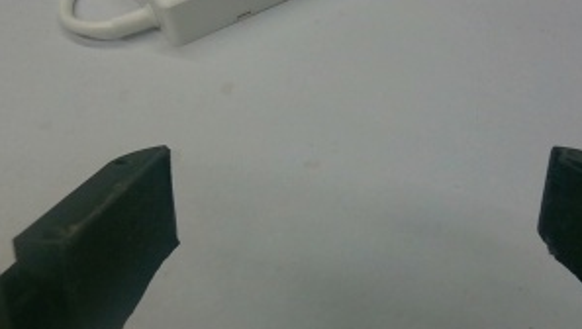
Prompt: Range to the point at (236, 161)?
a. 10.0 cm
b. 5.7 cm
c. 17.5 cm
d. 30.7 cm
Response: c

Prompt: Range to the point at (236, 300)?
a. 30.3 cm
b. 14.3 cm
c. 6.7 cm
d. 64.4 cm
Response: b

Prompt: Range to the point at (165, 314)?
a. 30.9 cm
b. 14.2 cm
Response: b

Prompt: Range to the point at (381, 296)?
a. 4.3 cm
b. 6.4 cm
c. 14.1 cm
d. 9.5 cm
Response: c

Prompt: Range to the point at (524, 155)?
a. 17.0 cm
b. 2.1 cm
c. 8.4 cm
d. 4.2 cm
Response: a

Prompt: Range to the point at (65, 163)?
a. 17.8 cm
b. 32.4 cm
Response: a

